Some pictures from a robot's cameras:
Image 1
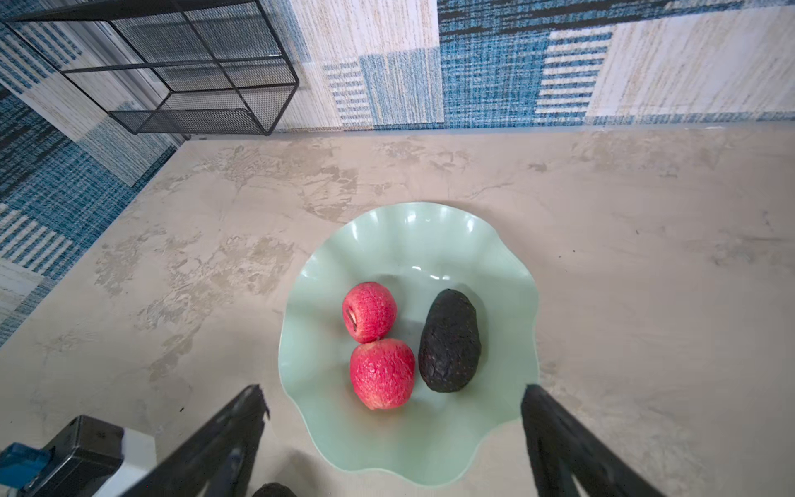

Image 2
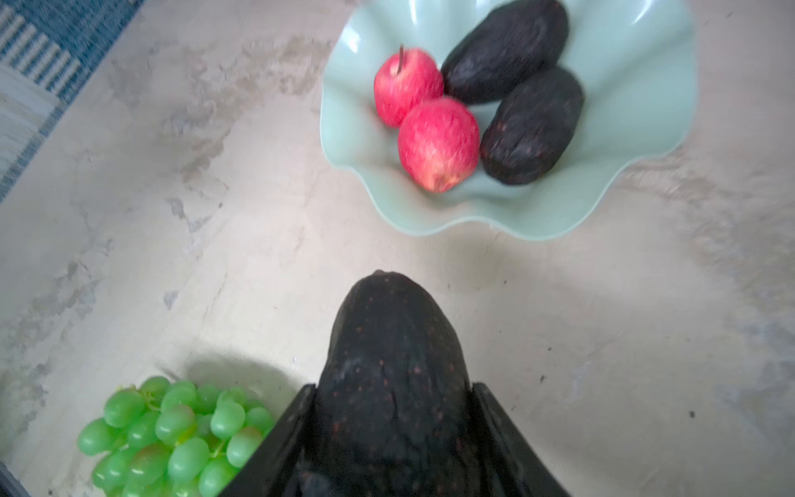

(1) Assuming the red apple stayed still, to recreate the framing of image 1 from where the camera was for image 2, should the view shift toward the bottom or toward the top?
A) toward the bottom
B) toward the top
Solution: B) toward the top
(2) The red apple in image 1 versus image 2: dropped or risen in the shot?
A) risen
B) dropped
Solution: B) dropped
